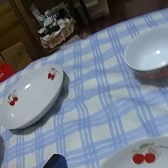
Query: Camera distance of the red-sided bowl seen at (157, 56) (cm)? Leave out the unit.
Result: 32.7
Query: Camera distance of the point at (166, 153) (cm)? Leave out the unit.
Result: 20.2
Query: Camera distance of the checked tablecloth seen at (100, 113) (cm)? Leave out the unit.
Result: 31.0
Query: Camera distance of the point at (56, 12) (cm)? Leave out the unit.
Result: 142.9
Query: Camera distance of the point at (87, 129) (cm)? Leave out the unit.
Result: 30.2
